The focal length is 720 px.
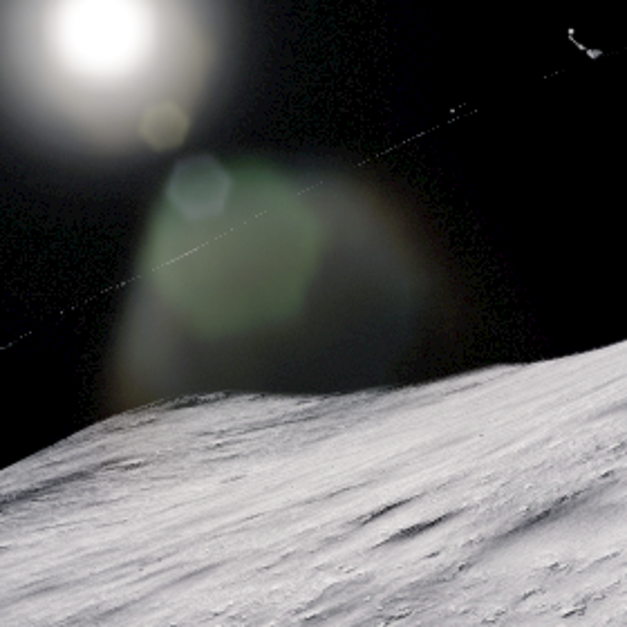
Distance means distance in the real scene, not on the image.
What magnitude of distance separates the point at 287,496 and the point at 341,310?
56.3 m

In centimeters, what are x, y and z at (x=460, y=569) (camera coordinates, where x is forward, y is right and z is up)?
(437, 70, -128)

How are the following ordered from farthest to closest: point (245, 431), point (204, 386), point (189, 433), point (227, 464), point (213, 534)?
1. point (204, 386)
2. point (189, 433)
3. point (245, 431)
4. point (227, 464)
5. point (213, 534)

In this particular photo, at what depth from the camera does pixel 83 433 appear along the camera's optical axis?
45.3 meters

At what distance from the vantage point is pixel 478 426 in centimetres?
1119

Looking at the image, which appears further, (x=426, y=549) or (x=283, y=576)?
(x=283, y=576)

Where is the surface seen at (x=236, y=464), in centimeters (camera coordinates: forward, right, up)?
(2348, -262, -446)

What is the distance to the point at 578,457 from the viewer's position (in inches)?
223

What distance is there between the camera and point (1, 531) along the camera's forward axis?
2213 cm

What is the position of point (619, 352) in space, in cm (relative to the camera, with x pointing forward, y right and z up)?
(1658, 598, -57)

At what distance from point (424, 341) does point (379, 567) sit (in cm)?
3575

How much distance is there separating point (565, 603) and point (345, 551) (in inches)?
103

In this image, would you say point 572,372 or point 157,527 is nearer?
point 157,527

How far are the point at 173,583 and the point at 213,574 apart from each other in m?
0.63

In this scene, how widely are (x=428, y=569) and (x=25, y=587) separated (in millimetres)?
8820

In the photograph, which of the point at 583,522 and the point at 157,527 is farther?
the point at 157,527

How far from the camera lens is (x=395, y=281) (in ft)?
240

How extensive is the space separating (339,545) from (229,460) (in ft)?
63.0

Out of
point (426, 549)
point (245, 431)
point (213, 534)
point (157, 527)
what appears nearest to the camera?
point (426, 549)

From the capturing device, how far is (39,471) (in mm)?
34472

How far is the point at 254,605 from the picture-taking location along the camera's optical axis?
5.43 m

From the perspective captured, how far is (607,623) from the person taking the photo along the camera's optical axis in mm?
3096

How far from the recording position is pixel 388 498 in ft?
23.7
